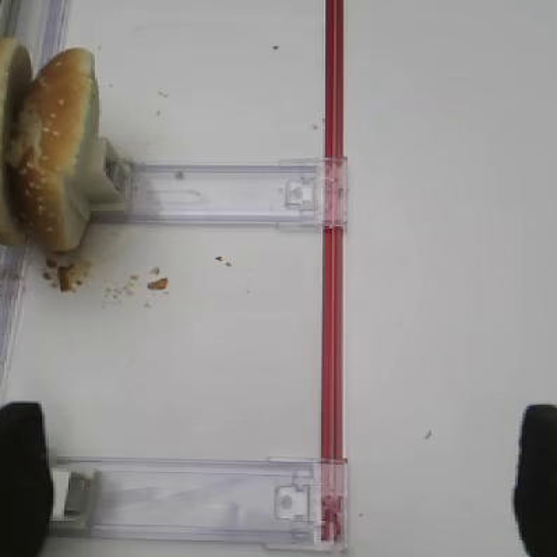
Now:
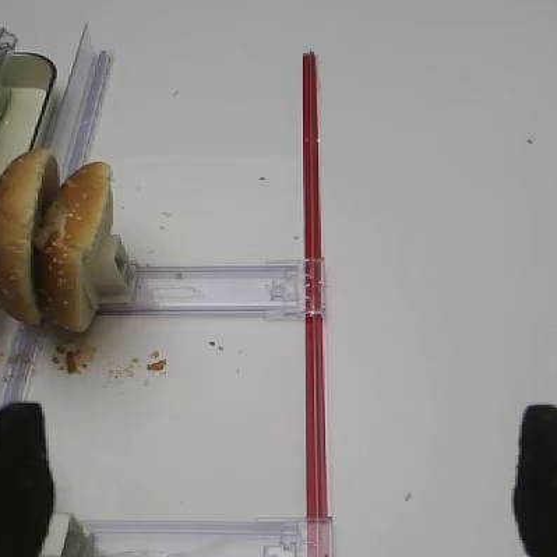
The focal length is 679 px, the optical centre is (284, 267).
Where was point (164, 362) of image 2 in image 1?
[165, 280]
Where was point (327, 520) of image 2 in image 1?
[342, 461]
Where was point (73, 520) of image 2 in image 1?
[73, 474]
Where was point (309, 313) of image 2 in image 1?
[328, 225]
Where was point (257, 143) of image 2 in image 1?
[268, 0]
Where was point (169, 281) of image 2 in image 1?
[169, 182]
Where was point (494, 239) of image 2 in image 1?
[545, 133]
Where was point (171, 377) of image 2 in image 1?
[174, 297]
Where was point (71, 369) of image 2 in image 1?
[65, 286]
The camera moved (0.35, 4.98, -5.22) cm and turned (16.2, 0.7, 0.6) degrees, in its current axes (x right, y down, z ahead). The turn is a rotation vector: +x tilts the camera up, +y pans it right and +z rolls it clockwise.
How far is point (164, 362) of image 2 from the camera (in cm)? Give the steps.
In image 1: (165, 280)
Lens distortion: small
Corrected for the turn = (165, 280) rotated by (-16.2, -0.7, -0.6) degrees = (152, 480)
Shift in y = 480 - 362 = 118 px
Pixels from centre = 480 - 267 = 213 px
Depth = (focal length * move down - pixels from centre * move ahead) / shift = (679 * 4.98 - 213 * (-5.22)) / 118 = (3381.42 - (-1111.86)) / 118 = 4493.28 / 118 = 38.1 cm
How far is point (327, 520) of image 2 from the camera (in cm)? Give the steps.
In image 1: (342, 461)
Lens distortion: small
Corrected for the turn = (342, 461) rotated by (-16.2, -0.7, -0.6) degrees = (344, 693)
Shift in y = 693 - 520 = 173 px
Pixels from centre = 693 - 267 = 426 px
Depth = (focal length * move down - pixels from centre * move ahead) / shift = (679 * 4.98 - 426 * (-5.22)) / 173 = (3381.42 - (-2223.72)) / 173 = 5605.14 / 173 = 32.4 cm
